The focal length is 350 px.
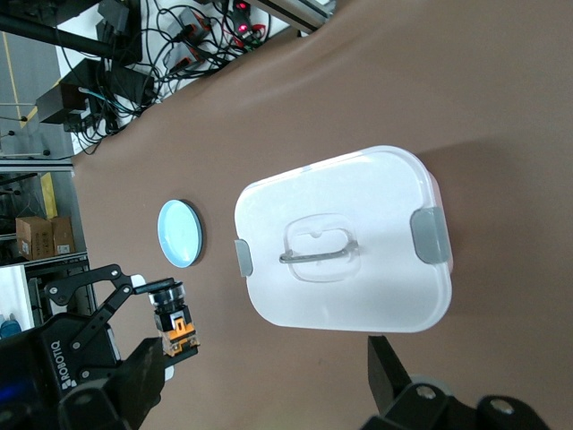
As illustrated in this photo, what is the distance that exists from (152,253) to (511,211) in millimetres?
950

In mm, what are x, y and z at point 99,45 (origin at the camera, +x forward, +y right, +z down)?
(995, -548, -496)

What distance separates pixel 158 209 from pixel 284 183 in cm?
62.4

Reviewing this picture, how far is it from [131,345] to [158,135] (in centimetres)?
76.3

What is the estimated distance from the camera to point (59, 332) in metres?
0.290

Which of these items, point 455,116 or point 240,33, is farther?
point 240,33

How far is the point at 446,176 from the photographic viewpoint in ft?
1.733

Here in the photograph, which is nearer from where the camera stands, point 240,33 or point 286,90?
point 286,90

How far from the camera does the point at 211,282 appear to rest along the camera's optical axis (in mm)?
908

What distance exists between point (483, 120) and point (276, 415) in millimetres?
755

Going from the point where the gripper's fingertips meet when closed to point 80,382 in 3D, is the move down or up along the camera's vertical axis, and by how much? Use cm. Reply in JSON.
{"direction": "down", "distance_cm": 8.1}

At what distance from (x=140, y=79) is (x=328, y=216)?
786 mm

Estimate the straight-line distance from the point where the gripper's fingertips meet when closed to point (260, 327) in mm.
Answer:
683

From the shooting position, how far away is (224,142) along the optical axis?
820 mm

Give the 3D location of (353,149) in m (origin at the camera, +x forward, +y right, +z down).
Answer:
(0.619, 0.115, -0.120)

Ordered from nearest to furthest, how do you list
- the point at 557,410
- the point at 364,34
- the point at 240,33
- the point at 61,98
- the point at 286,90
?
the point at 557,410
the point at 364,34
the point at 286,90
the point at 240,33
the point at 61,98

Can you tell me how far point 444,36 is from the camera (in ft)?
1.667

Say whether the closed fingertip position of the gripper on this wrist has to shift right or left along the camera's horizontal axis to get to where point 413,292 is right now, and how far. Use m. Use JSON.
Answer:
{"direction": "right", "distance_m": 0.163}

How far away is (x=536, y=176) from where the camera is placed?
459 mm

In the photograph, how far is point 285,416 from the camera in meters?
0.797

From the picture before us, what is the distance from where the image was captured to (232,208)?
828 mm

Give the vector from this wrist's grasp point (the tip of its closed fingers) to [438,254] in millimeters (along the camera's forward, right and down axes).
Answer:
(235, 183, -15)

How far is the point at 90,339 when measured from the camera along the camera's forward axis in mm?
298

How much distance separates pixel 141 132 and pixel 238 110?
1.366 feet

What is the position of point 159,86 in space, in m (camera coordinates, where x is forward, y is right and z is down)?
(0.957, -0.359, -0.361)

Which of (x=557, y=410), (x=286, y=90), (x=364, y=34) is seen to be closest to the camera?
(x=557, y=410)

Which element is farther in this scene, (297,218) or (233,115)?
(233,115)
